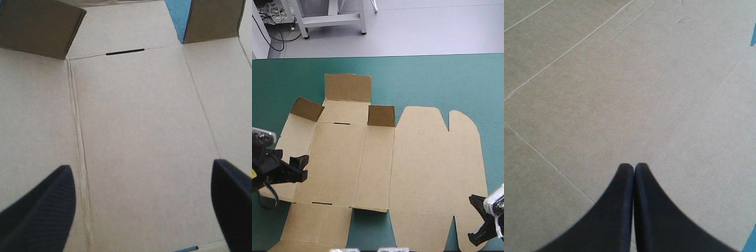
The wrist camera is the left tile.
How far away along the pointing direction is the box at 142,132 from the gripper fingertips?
217 mm forward.
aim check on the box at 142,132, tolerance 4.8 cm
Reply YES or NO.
NO
